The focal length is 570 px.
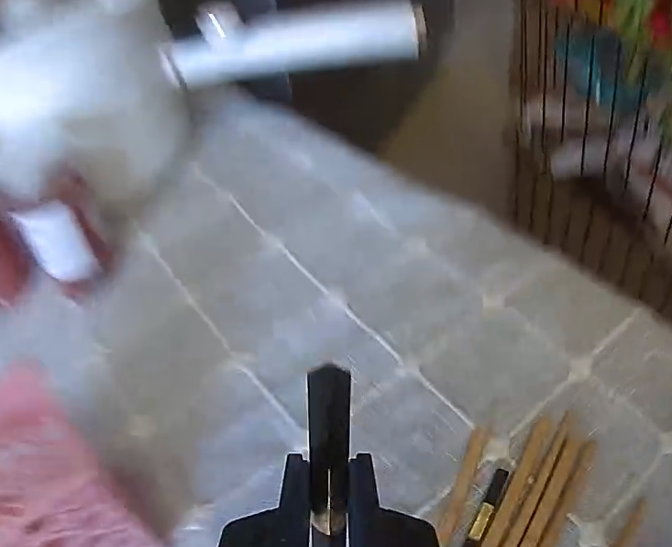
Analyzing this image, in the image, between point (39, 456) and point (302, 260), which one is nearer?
point (39, 456)

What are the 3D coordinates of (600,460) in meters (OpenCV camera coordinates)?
(0.140, 0.095, 0.262)

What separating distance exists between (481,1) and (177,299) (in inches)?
63.23

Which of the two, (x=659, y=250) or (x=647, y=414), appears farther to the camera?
(x=659, y=250)

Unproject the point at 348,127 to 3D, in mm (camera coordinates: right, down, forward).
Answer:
(19, -219, 828)

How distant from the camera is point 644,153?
1.534 ft

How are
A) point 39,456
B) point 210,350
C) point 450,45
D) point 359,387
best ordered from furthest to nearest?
point 450,45 > point 210,350 > point 359,387 > point 39,456

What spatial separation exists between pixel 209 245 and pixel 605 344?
11.17 inches

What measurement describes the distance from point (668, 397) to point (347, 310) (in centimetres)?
20.6

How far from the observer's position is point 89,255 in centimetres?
37.5

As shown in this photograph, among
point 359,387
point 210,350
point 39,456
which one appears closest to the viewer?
point 39,456

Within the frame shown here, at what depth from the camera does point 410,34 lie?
1.423ft

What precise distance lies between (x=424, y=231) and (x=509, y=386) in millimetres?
137

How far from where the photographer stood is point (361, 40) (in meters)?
0.436

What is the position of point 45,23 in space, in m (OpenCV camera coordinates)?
(-0.201, -0.181, 0.331)

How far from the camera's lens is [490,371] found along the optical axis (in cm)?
31.3

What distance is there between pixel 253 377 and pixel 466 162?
75.5cm

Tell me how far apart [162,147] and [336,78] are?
35.8cm

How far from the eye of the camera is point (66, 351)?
1.182ft

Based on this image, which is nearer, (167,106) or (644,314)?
(644,314)

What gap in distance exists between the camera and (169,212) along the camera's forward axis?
44.8 centimetres

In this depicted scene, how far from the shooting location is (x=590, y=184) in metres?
0.559

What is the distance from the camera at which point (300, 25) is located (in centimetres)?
43.2
